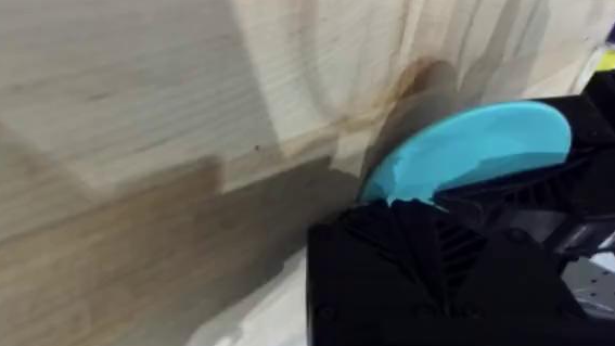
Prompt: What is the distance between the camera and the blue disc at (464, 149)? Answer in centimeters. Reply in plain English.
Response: From the lens, the blue disc at (464, 149) is about 19.4 cm away.

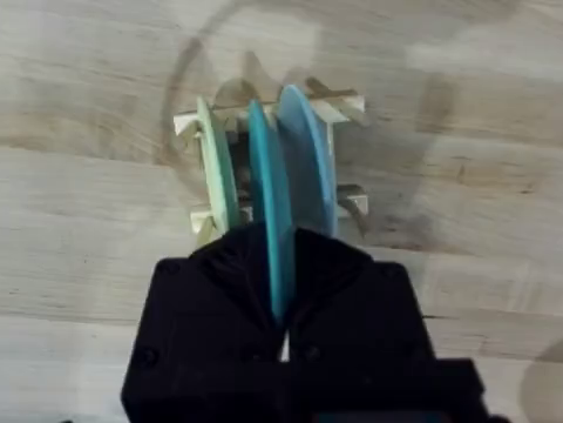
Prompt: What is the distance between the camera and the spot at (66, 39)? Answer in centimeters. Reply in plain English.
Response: From the lens, the spot at (66, 39) is about 27.2 cm away.

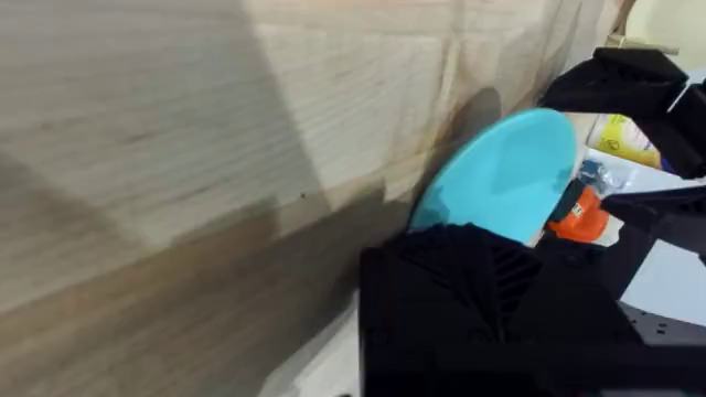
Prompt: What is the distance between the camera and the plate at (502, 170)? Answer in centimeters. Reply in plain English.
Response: From the lens, the plate at (502, 170) is about 20.3 cm away.

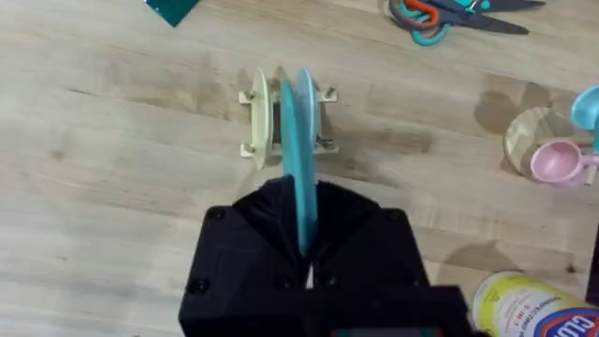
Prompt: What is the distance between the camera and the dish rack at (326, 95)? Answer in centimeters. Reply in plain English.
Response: From the lens, the dish rack at (326, 95) is about 44.4 cm away.

